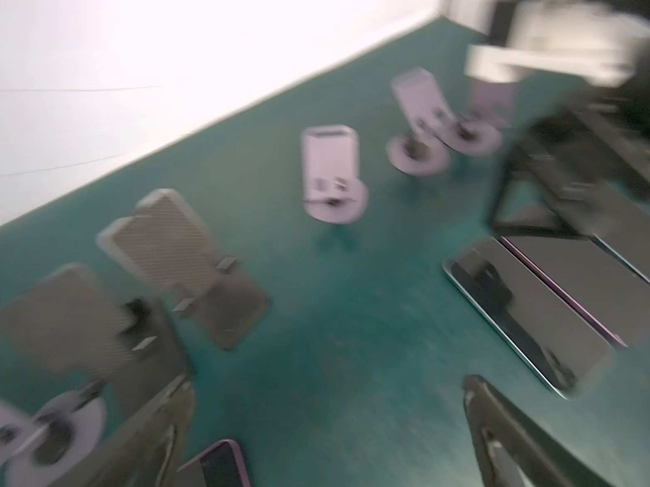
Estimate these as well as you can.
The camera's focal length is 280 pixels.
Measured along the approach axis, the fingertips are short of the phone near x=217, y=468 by 6.9 centimeters.
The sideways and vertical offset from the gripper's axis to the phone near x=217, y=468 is 9.2 centimeters left and 18.5 centimeters down.
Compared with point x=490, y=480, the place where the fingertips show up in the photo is higher.
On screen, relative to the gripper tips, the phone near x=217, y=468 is lower.
